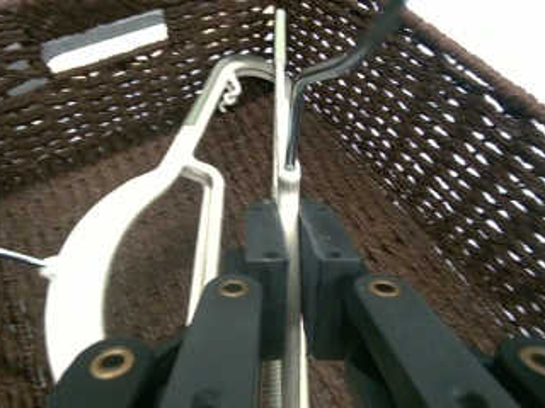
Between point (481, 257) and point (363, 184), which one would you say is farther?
point (363, 184)

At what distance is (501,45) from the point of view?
365 millimetres

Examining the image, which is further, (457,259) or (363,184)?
(363,184)

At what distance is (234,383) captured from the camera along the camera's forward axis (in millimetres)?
50

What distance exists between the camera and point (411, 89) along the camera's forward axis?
0.700 ft

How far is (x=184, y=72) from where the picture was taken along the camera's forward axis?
279 millimetres

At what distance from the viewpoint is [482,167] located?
195mm

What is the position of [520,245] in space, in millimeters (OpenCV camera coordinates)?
(129, 22, 197)

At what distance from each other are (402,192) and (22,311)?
0.262 m

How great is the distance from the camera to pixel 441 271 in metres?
0.241

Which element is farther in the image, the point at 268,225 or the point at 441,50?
the point at 441,50

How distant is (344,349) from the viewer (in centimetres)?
7.9

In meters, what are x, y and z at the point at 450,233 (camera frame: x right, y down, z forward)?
(0.112, 0.019, 0.237)

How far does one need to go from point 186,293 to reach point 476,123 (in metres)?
0.191

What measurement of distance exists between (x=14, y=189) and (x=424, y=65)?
0.290m

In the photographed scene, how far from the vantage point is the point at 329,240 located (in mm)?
85

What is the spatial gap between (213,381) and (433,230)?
9.00 inches
